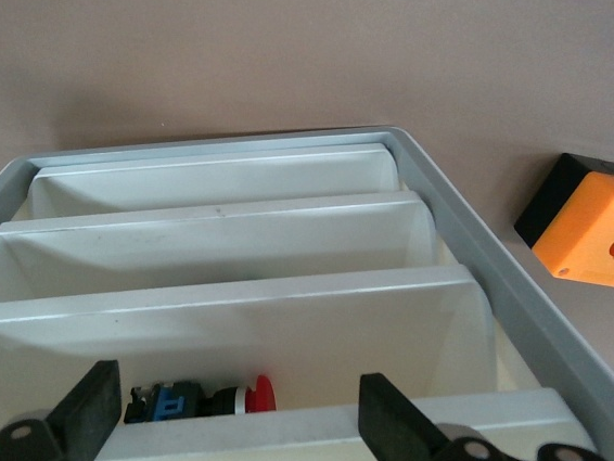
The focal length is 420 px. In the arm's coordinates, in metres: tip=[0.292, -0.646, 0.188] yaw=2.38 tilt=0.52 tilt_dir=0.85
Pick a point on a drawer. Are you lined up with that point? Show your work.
Drawer: at (246, 439)
Where the gripper would land: (243, 385)
Error right in the picture ~ 0.001 m
Error up in the picture ~ 0.003 m
Picture right, in the arm's axes = (cos(yaw), sin(yaw)) = (cos(2.38), sin(2.38)) = (-0.724, 0.690)
Picture up, in the arm's axes = (-sin(yaw), cos(yaw)) = (-0.690, -0.724)
Move = error right * picture right + error up * picture up = 0.001 * (-0.724, 0.690) + 0.003 * (-0.690, -0.724) = (-0.003, -0.001) m
New position = tip + move = (0.292, -0.646) + (-0.003, -0.001) = (0.289, -0.647) m
Length of the move = sqrt((-0.003)**2 + (-0.001)**2) = 0.003 m
Lined up (within 0.02 m)? 0.003 < 0.02, so yes
